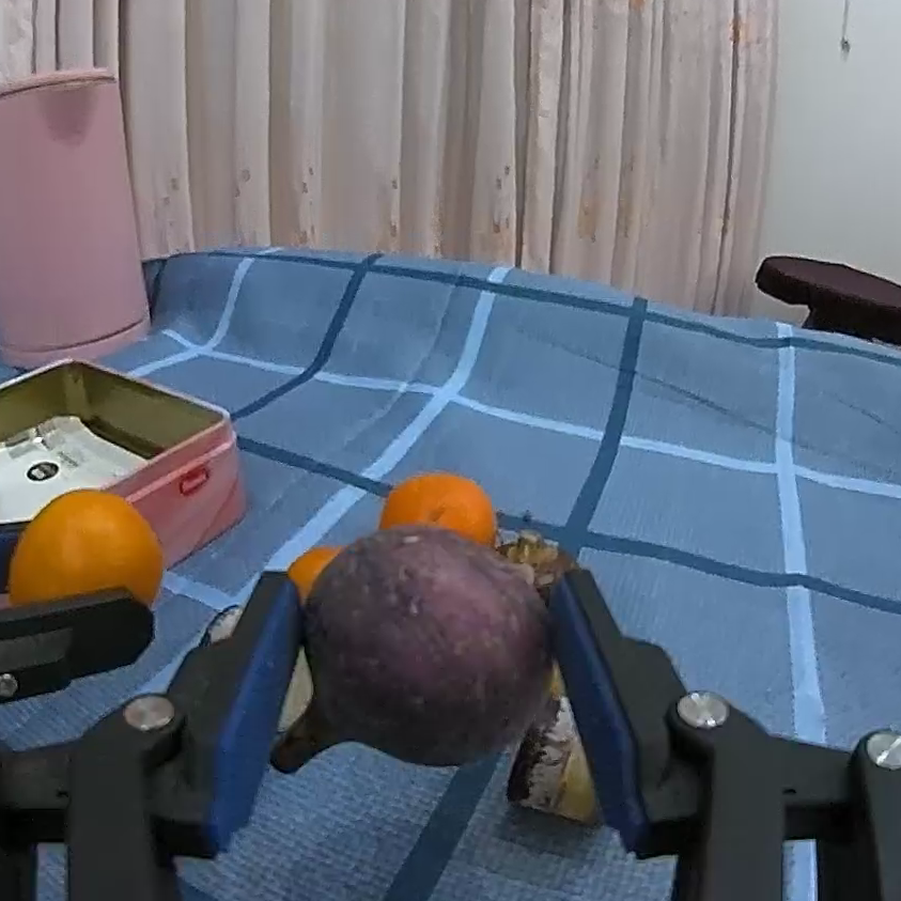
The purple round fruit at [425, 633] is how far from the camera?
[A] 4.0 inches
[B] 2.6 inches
A
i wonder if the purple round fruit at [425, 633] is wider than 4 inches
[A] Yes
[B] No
B
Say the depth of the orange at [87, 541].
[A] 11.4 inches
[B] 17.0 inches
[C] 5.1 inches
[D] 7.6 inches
C
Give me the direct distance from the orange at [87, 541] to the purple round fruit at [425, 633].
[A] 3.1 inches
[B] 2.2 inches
A
